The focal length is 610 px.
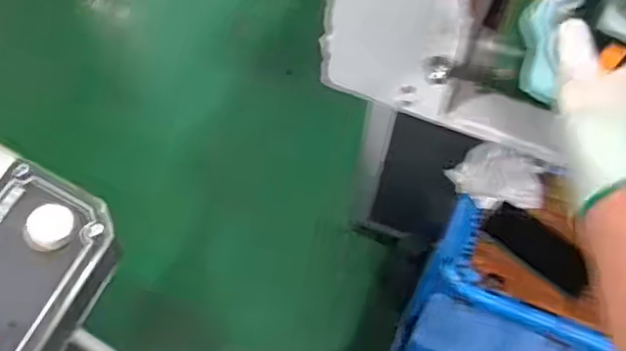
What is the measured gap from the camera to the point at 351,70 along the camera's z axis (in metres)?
0.676

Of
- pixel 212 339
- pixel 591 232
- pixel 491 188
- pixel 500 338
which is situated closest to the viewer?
pixel 591 232

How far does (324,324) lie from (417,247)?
10.75 inches

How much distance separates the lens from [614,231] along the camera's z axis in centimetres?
40.9

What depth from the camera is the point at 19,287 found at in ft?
1.494

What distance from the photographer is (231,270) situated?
55.62 inches

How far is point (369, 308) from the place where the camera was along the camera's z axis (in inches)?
53.50

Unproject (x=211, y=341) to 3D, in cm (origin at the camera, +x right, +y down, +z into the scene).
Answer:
(-22.7, 37.1, 136.0)

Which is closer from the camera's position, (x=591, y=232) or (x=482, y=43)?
(x=591, y=232)

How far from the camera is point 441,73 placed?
2.022 feet

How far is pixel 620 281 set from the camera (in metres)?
0.396

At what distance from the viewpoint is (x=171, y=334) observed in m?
1.352

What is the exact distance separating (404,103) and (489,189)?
259 millimetres

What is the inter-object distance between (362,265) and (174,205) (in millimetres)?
456

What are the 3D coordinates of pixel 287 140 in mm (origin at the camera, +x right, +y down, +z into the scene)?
(-61, -83, 1448)

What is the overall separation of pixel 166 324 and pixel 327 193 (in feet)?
1.533

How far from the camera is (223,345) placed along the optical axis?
136.0 cm

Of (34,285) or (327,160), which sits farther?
(327,160)

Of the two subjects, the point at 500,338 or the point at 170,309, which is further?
the point at 170,309

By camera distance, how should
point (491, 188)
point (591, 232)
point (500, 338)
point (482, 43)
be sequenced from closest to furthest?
point (591, 232) < point (482, 43) < point (491, 188) < point (500, 338)

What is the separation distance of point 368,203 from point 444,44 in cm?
80.4

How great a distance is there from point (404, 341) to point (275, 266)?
34.8 cm

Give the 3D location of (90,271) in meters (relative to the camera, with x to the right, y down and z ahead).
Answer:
(-0.178, 0.076, 0.485)
